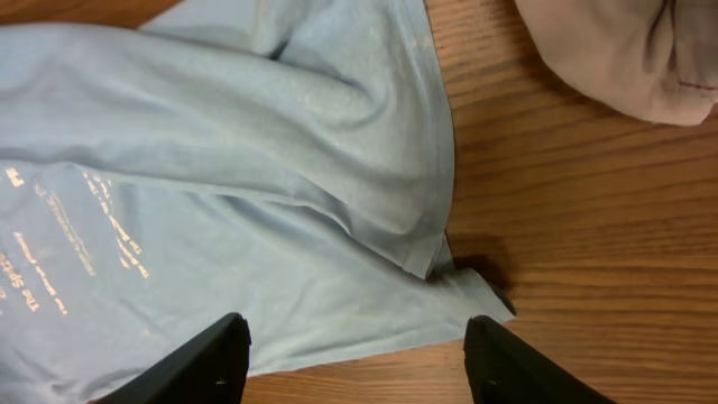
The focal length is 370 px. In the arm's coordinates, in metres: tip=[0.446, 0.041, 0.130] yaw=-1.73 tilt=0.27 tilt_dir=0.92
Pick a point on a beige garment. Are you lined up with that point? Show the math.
Beige garment: pixel (629, 49)
Going straight down, the gripper lands at: (408, 195)
Offset right in the image ~ 0.085 m
Offset up in the image ~ 0.075 m
Image right, in the arm's axes = (cos(yaw), sin(yaw)) = (cos(-1.73), sin(-1.73)) = (-0.159, -0.987)
Image up, in the arm's axes = (-sin(yaw), cos(yaw)) = (0.987, -0.159)
Move = offset right * image right + offset up * image up = 0.085 * (-0.159, -0.987) + 0.075 * (0.987, -0.159) = (0.061, -0.096) m
Target = tip + move = (0.446, 0.041) + (0.061, -0.096) = (0.507, -0.055) m
Length of the move = sqrt(0.061**2 + (-0.096)**2) = 0.114 m
Lined up (within 0.02 m)? 0.114 >= 0.02, so no
